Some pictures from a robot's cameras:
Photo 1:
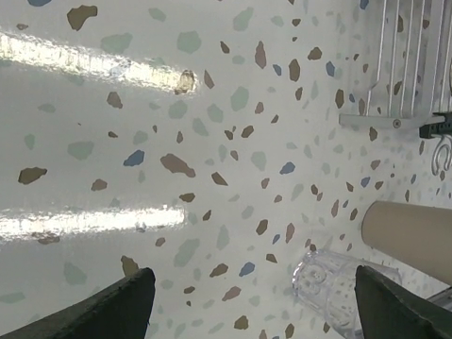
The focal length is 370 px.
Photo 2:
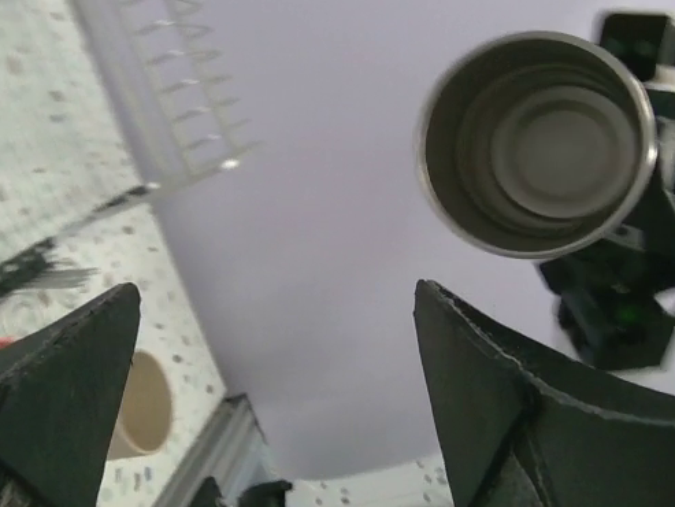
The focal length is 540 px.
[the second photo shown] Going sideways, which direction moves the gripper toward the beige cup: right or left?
left
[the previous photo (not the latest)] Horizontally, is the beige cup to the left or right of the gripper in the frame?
right
